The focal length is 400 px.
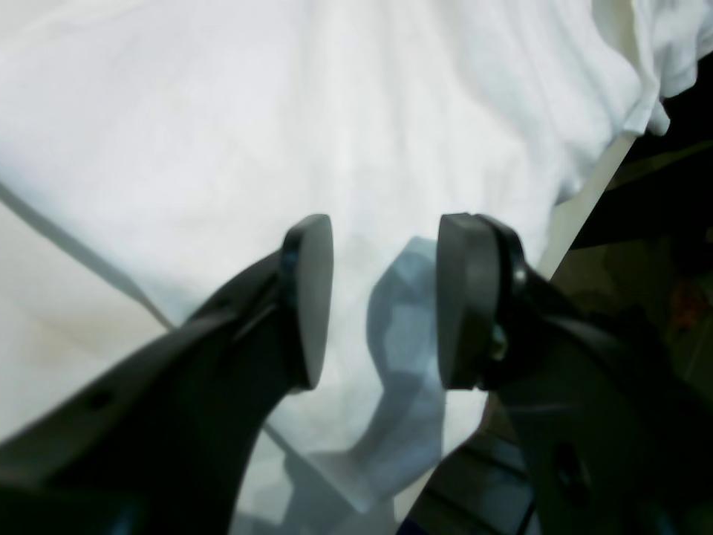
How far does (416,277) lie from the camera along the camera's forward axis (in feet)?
0.515

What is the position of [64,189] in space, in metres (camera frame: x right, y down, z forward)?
(-0.074, -0.020, 0.112)

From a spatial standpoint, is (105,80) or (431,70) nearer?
(105,80)

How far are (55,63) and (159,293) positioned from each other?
65mm

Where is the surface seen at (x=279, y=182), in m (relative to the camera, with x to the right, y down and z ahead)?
(-0.025, -0.028, 0.139)

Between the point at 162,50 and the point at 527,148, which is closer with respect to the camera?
the point at 162,50

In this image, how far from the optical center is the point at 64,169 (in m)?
0.112

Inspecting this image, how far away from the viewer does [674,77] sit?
0.763 feet

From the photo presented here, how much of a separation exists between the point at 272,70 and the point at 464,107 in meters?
0.084

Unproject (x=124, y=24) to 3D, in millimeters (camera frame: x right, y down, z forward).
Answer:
(-65, -69, 122)

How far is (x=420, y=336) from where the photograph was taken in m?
0.159

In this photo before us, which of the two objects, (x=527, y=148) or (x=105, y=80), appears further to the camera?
(x=527, y=148)

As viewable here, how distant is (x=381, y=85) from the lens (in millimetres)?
157

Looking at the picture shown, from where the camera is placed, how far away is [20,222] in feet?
0.363

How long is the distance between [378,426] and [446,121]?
128 mm

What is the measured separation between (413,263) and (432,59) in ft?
0.290

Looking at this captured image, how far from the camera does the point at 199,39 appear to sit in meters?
0.131

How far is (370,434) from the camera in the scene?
150 mm

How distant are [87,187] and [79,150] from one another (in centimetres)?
1.0

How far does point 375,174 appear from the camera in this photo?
153 millimetres

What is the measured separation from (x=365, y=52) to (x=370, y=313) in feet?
0.327
